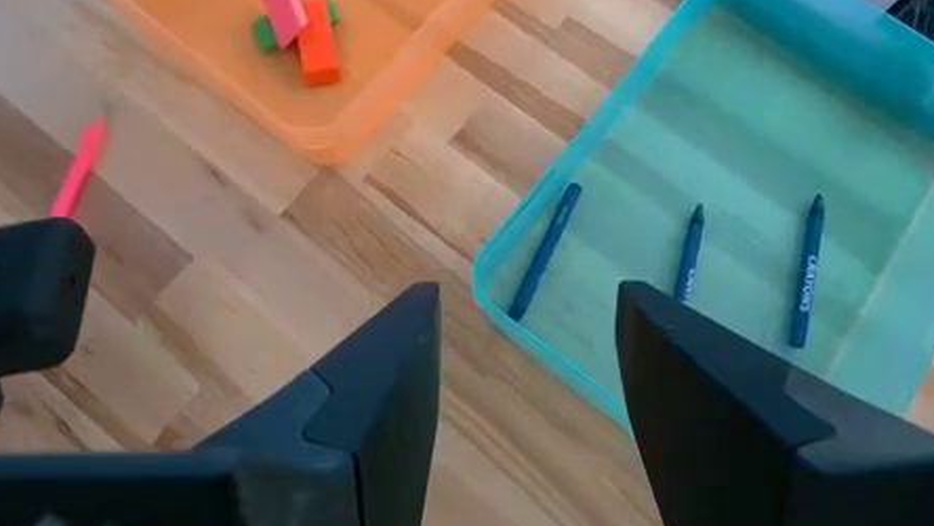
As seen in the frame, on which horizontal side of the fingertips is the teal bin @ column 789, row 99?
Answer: right
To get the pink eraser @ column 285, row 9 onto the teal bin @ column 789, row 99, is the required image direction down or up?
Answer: down
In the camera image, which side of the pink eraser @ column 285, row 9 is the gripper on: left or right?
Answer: right
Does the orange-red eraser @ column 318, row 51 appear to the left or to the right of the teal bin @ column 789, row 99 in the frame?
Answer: left
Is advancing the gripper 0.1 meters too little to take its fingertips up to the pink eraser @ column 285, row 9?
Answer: yes
